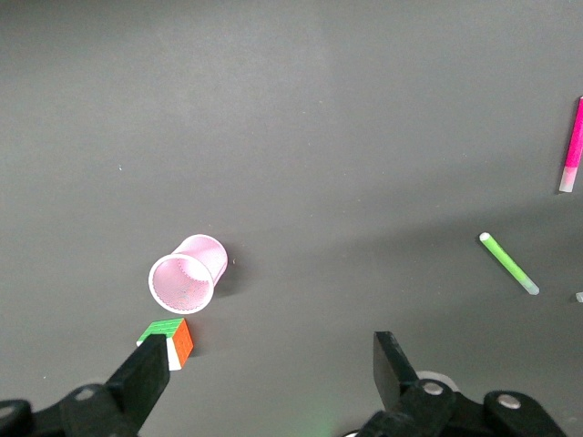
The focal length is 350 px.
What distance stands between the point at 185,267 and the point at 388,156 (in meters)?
0.349

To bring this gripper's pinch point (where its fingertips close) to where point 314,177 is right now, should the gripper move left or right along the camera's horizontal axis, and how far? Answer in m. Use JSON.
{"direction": "right", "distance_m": 0.041}

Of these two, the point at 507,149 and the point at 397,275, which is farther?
the point at 397,275

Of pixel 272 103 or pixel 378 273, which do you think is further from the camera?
pixel 378 273

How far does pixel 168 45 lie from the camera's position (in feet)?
1.591

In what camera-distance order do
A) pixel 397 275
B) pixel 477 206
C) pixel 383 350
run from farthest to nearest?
pixel 397 275, pixel 477 206, pixel 383 350

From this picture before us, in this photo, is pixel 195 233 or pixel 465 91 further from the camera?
pixel 195 233

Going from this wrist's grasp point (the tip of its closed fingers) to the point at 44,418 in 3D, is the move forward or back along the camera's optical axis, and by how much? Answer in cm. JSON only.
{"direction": "back", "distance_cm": 6.2}

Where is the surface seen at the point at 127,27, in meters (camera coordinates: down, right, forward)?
(-0.268, -0.229, 0.482)

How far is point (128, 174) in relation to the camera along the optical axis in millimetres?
541

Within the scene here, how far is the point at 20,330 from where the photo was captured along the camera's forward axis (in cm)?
63.0

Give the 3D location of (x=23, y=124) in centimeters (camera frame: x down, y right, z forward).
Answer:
(-14.8, -40.9, 52.8)

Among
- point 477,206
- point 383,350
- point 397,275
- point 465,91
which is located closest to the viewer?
point 383,350

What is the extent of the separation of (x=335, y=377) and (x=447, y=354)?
0.195 m

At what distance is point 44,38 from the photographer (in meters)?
0.493

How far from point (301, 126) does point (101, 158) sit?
0.310 metres

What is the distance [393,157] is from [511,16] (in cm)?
22.6

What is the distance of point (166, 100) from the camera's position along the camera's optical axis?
506 mm

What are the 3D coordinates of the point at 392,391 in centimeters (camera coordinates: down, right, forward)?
(6.0, 3.5, 12.4)

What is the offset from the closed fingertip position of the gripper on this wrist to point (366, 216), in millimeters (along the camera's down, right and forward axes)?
(-72, 120, 371)

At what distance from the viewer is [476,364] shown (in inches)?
23.41

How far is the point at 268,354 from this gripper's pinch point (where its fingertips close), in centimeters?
48.3

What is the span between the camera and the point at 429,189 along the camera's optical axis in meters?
0.518

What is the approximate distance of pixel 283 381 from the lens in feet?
2.064

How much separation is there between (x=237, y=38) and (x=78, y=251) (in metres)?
0.423

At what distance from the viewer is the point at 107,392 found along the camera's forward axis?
10.9 centimetres

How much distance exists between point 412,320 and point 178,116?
0.485 metres
